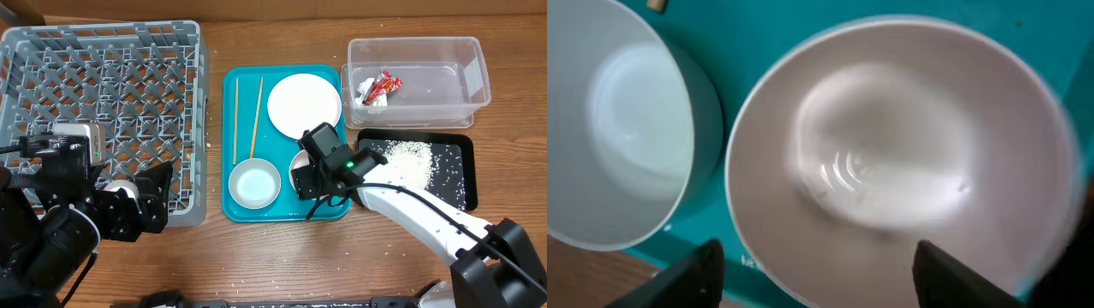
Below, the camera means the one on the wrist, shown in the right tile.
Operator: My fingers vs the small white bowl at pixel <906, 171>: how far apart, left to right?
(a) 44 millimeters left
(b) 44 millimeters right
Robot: b
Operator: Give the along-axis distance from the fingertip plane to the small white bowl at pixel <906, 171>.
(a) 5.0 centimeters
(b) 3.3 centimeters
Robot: a
